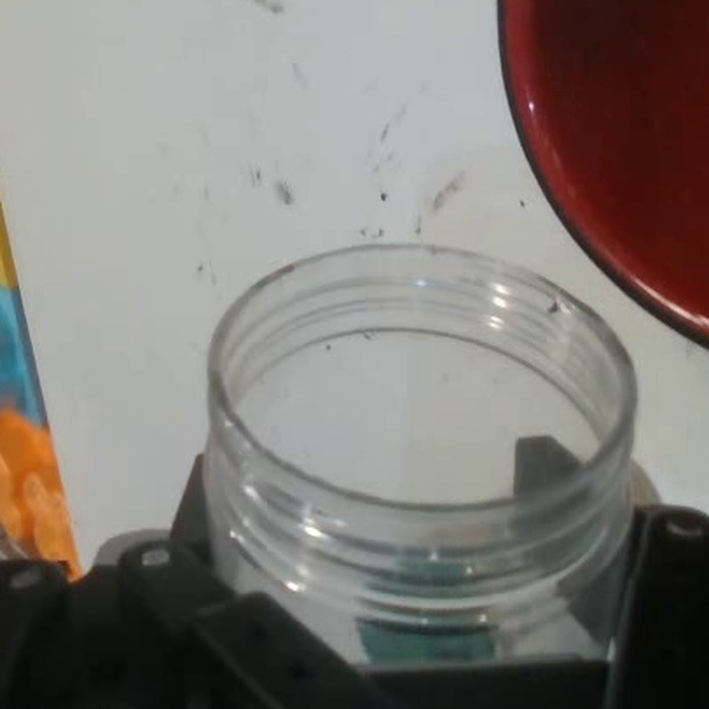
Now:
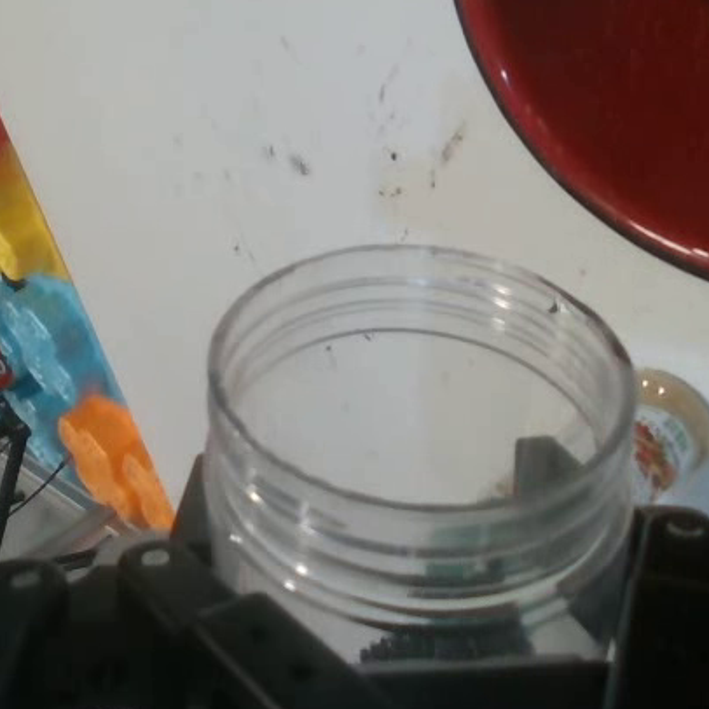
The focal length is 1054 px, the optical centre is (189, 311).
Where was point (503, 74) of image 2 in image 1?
[531, 105]
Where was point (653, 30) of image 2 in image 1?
[681, 100]
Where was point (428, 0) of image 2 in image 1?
[451, 46]
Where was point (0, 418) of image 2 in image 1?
out of view
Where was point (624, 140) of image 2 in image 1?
[638, 198]
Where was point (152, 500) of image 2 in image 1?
[48, 524]
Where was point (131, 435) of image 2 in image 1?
[39, 455]
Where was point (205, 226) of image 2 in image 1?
[172, 241]
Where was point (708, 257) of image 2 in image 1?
out of view
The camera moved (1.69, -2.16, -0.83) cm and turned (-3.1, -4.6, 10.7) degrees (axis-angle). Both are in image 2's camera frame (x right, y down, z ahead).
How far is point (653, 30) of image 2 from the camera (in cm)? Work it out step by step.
Match in image 1: (681, 100)
Lens distortion: small
With the camera's turn undone = (681, 100) rotated by (3.1, 4.6, -10.7) degrees = (739, -71)
Shift in y = -71 − 30 = -101 px
Pixels from centre = -71 − 311 = -382 px
Depth = (focal length × move down − pixels from centre × move ahead) ÷ shift = (1054 × (-2.16) − (-382) × (-0.83)) ÷ (-101) = (-2276.64 − 317.06) ÷ (-101) = -2593.7 ÷ (-101) = 25.7 cm
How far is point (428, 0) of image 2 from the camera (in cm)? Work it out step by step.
Match in image 1: (451, 46)
Lens distortion: small
With the camera's turn undone = (451, 46) rotated by (3.1, 4.6, -10.7) degrees = (486, -76)
Shift in y = -76 − 0 = -76 px
Pixels from centre = -76 − 311 = -387 px
Depth = (focal length × move down − pixels from centre × move ahead) ÷ shift = (1054 × (-2.16) − (-387) × (-0.83)) ÷ (-76) = (-2276.64 − 321.21) ÷ (-76) = -2597.85 ÷ (-76) = 34.2 cm
